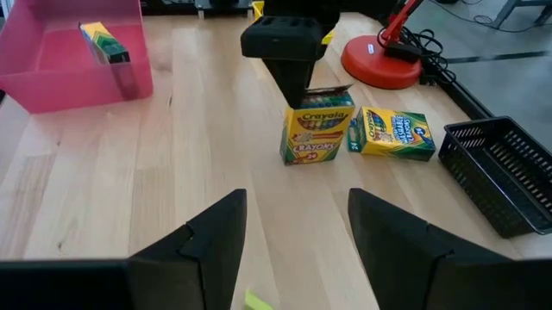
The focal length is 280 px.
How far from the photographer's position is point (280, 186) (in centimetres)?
34.4

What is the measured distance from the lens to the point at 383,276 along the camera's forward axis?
0.264 ft

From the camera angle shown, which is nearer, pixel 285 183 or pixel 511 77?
pixel 285 183

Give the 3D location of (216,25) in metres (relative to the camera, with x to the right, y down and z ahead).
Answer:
(-0.121, -0.267, 0.579)

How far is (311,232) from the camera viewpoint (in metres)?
0.309

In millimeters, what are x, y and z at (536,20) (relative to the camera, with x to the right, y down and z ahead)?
(2599, -1322, 2761)

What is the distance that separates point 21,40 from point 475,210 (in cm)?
69.8

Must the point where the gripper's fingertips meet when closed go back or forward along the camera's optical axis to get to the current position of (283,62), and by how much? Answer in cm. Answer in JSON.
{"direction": "forward", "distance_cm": 14.3}

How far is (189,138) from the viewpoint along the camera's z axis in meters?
0.380

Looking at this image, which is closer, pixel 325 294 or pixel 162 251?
pixel 162 251

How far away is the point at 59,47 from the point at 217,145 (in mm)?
361

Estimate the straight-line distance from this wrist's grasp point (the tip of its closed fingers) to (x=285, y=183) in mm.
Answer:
239

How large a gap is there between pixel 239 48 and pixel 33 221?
0.407 metres

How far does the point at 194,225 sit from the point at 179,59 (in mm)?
480

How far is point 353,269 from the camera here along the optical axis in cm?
28.8

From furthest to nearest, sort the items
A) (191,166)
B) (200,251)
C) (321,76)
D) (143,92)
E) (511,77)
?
(511,77) > (321,76) > (143,92) > (191,166) > (200,251)

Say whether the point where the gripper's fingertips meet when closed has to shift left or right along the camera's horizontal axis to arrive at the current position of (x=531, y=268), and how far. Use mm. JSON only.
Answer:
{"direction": "right", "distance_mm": 26}

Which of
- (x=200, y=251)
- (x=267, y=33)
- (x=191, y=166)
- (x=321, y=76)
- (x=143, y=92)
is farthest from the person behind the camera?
(x=321, y=76)

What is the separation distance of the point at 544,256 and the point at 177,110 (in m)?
0.494

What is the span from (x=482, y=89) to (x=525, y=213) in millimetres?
2168

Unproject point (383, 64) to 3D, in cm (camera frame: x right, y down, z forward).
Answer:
(19.4, -15.9, 49.5)

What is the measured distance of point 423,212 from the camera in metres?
0.339

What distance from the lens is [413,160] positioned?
1.281 feet

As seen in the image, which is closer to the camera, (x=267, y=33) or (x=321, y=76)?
(x=267, y=33)

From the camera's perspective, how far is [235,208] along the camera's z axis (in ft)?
0.279

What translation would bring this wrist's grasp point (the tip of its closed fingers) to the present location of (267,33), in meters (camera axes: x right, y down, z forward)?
(-0.015, -0.103, 0.087)

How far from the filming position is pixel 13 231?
28.1cm
